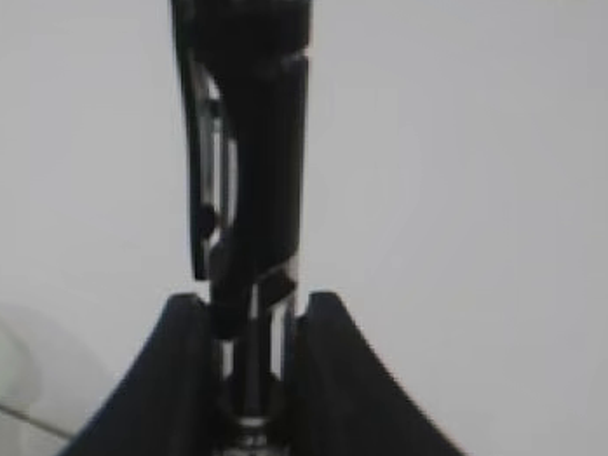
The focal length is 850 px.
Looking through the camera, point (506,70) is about 25.5 inches away.
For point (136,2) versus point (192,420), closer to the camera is point (192,420).
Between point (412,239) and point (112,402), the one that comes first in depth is point (112,402).
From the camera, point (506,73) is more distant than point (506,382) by 8.8 inches.
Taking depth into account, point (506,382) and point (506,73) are 11.7 inches apart.
